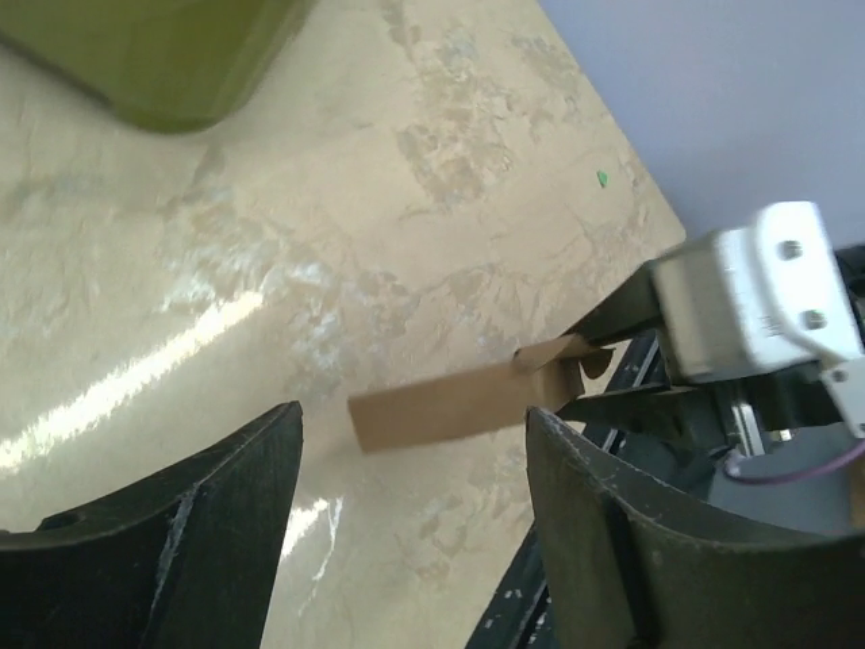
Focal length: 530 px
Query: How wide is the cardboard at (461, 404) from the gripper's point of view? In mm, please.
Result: Around 25 mm across.
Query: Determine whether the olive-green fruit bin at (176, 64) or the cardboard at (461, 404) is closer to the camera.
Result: The nearer one is the cardboard.
